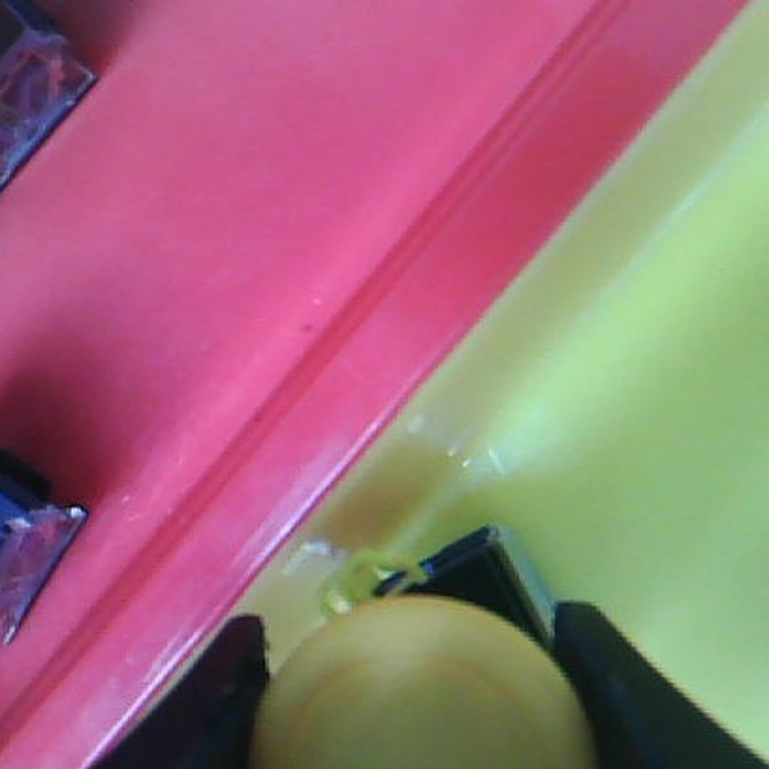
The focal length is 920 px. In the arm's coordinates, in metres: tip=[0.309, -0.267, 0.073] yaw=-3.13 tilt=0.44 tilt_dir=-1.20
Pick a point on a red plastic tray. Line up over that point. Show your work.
Red plastic tray: at (288, 198)
Spot straight below the gripper: (426, 683)
Gap right in the picture ≈ -0.031 m
Gap up in the picture ≈ 0.078 m
Picture right, in the arm's axes = (cos(yaw), sin(yaw)) = (cos(-3.13), sin(-3.13)) = (-1.000, -0.012)
Picture up, in the arm's axes = (-sin(yaw), cos(yaw)) = (0.012, -1.000)
Move = gap right × picture right + gap up × picture up = -0.031 × (-1.000, -0.012) + 0.078 × (0.012, -1.000) = (0.032, -0.078) m
Goal = tip + move = (0.309, -0.267) + (0.032, -0.078) = (0.341, -0.345) m
Length of the move = √(0.032² + (-0.078)²) = 0.084 m
Lined up to begin with (within 0.02 m)? 0.084 ≥ 0.02, so no
